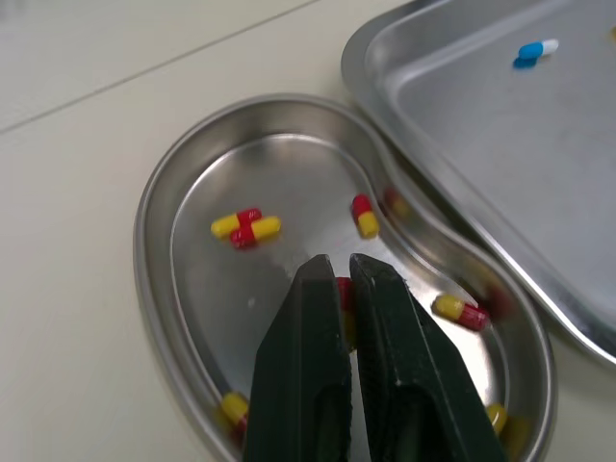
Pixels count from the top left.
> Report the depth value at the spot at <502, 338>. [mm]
roughly 135 millimetres
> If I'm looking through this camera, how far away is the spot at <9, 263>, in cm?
roughly 17.1 centimetres
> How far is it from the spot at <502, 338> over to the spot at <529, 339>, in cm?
roughly 1.0 centimetres
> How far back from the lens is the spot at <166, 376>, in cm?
roughly 12.2 centimetres
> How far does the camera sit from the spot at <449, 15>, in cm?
roughly 20.9 centimetres
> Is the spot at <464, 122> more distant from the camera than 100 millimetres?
yes
